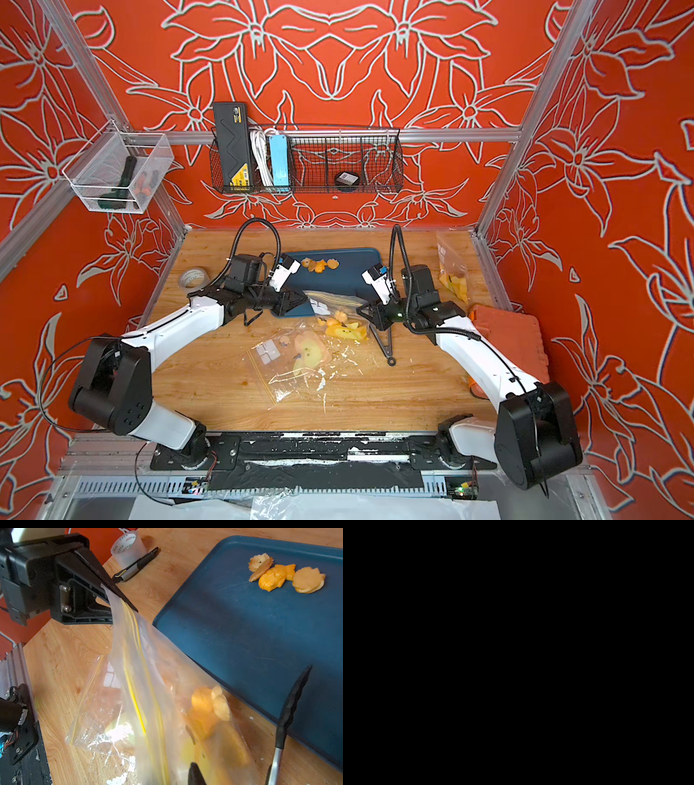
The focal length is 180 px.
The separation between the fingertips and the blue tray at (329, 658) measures 25 cm.
